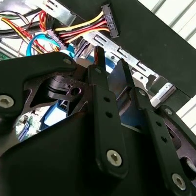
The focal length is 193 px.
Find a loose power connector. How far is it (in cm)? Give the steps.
Location: (110, 18)
Opposite edges: (105, 4), (115, 37)
Apparent size = sqrt((115 - 105)^2 + (37 - 4)^2) = 34 px
Real size ≈ 2.4 cm
Distance = focal length * real size / apparent size = 193 * 2.4 / 34 = 13.6 cm
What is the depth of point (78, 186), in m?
0.059
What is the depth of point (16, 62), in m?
0.090
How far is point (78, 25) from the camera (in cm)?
14.4
